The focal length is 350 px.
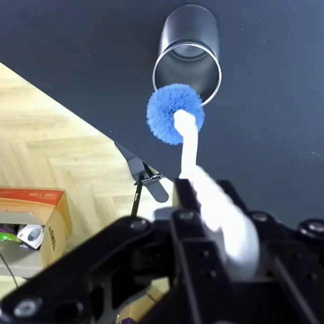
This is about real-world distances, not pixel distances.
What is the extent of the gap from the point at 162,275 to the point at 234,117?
619 mm

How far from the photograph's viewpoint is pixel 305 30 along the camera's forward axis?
61.1cm

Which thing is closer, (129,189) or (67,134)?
(67,134)

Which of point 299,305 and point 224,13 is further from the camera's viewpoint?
point 224,13

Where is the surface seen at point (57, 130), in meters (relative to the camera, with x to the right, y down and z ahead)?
(-0.505, -0.149, 1.636)

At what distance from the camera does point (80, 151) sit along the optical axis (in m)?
1.69

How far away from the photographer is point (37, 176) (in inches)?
70.97

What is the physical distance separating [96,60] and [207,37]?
25.4 centimetres

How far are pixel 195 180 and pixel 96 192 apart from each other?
1.71 metres

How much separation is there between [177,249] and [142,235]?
0.051 ft

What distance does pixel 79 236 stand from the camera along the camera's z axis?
6.665ft

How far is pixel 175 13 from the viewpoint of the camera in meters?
0.59

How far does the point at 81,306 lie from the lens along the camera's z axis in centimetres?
8.4

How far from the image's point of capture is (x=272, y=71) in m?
0.66

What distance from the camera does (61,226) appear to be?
181.2 centimetres

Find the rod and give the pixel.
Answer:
[189, 149]

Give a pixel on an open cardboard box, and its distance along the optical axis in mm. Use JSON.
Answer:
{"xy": [17, 228], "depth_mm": 1707}

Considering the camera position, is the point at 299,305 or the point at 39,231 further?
the point at 39,231

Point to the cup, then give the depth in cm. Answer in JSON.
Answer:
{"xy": [192, 25], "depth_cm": 51.8}

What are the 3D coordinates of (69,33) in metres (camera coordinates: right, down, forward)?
(-0.174, -0.241, 0.641)
